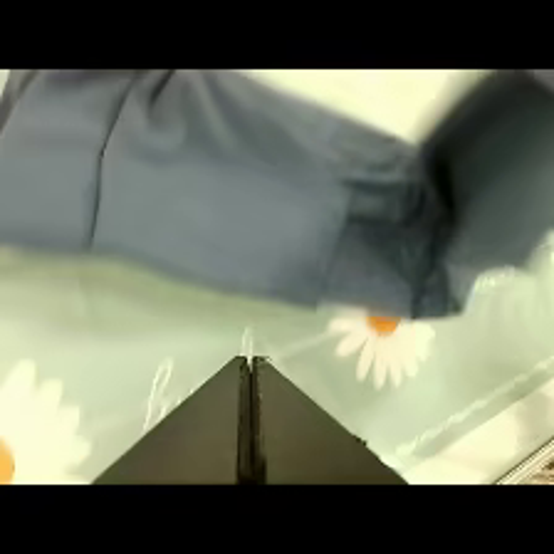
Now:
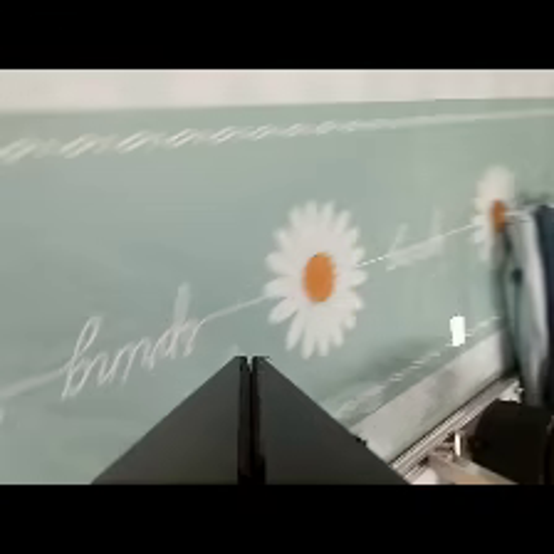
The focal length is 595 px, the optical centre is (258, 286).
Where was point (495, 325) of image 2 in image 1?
out of view
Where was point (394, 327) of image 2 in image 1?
[473, 352]
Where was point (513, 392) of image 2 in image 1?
out of view
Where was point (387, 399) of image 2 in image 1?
[471, 426]
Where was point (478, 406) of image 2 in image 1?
out of view
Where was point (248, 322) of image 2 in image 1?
[315, 357]
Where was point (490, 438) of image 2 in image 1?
out of view
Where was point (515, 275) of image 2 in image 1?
out of view
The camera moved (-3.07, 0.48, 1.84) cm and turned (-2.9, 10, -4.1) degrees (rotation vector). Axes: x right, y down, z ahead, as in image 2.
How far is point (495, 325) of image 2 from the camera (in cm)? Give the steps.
In image 1: out of view, so can't triangulate
Estimated depth ~ 68.9 cm
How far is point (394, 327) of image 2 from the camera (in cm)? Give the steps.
In image 1: (473, 352)
Lens distortion: small
With the camera's turn undone = (473, 352) rotated by (2.9, -10, 4.1) degrees = (357, 330)
Disparity in x = 357 - 394 = -37 px
Pixels from centre = 357 - 258 = 99 px
Depth = (focal length * move right - pixels from centre * move ahead) / disparity = (595 * (-3.07) - 99 * 1.84) / (-37) = (-1826.65 - 182.16) / (-37) = -2008.81 / (-37) = 54.3 cm
